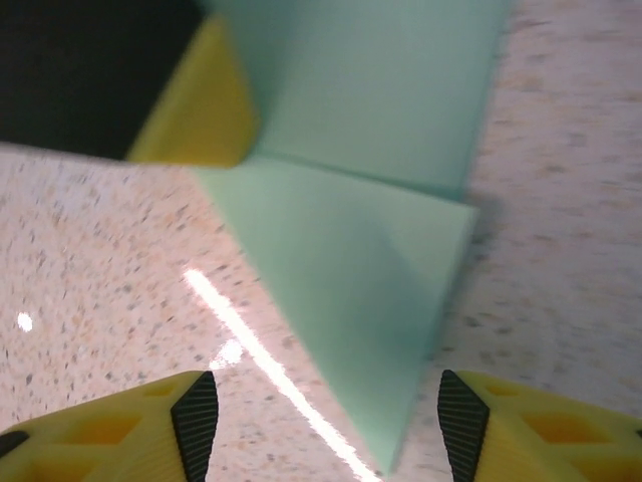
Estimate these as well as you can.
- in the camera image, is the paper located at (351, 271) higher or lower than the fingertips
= higher
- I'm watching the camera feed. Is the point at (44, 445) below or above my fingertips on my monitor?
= below
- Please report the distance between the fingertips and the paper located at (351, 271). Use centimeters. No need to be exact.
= 5
